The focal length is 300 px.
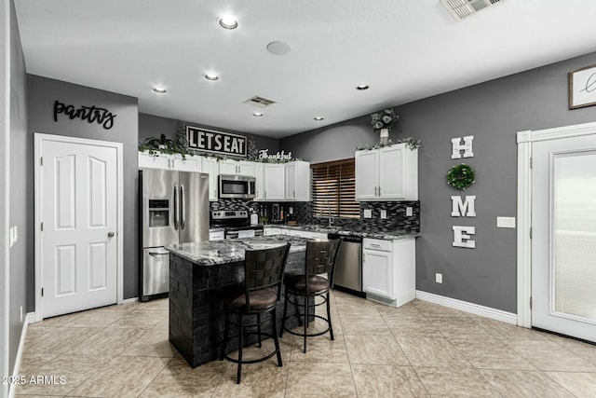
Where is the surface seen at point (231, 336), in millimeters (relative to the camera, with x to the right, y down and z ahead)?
(-553, 1144, 2471)

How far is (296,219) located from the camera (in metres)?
6.14

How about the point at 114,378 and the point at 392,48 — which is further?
the point at 392,48

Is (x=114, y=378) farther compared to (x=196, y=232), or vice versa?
(x=196, y=232)

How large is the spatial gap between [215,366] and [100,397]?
77cm

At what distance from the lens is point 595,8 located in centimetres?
219

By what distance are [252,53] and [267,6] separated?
0.70 metres

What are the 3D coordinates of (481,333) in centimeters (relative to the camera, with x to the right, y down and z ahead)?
(186, 136, 301)

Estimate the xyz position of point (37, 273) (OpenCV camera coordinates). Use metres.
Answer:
(-2.86, 0.82, 3.28)

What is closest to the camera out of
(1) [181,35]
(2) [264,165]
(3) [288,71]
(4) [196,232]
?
(1) [181,35]

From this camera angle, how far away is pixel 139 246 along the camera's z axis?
400 centimetres

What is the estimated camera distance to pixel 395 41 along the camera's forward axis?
2.62 m

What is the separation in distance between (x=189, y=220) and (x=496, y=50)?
4130 mm

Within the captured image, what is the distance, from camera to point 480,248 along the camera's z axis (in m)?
3.48

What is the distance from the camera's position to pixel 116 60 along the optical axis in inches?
116

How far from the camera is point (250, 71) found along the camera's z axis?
3215mm

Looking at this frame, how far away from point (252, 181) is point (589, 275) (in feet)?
15.5

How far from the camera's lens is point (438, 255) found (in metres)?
3.87

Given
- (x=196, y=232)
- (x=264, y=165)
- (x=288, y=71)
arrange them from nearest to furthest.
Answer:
(x=288, y=71) < (x=196, y=232) < (x=264, y=165)

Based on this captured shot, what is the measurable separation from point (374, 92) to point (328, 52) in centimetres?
123

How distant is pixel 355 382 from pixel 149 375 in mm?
1559

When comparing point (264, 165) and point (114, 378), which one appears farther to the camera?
point (264, 165)

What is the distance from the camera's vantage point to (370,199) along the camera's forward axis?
172 inches
